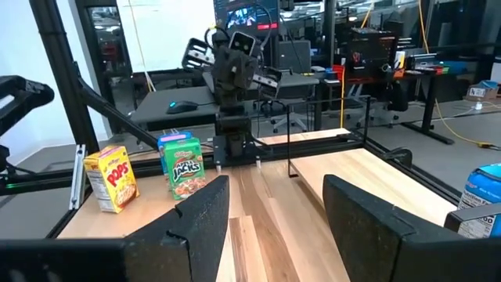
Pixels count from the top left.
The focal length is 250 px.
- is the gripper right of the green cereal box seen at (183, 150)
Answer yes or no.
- yes
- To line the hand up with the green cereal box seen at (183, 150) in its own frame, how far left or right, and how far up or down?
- left by 15.9 cm / down by 14.4 cm
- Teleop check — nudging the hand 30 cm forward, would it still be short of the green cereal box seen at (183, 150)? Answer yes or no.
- yes
